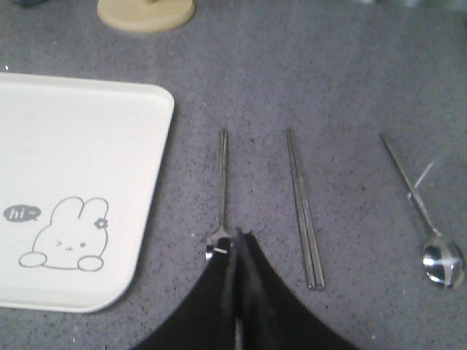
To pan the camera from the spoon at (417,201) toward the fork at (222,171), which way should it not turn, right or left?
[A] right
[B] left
[A]
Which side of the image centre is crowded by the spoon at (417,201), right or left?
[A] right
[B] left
[A]
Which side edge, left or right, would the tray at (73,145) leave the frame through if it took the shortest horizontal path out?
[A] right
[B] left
[B]
